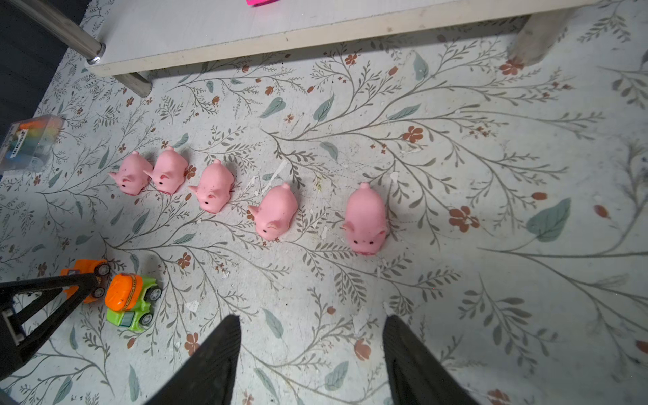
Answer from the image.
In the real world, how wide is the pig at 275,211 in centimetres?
3.9 cm.
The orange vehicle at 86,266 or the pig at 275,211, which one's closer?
The pig.
